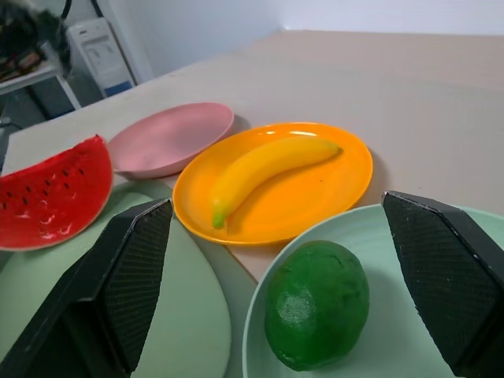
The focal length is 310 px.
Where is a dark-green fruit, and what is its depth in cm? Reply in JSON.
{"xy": [317, 299], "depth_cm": 15.8}
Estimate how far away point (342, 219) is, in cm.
22.9
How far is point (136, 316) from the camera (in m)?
0.071
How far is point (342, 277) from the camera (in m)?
0.163
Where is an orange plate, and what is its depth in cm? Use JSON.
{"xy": [298, 198], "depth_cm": 28.9}
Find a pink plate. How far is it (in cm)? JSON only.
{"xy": [156, 147], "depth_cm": 46.0}
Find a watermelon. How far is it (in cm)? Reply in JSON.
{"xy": [53, 198], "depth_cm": 30.6}
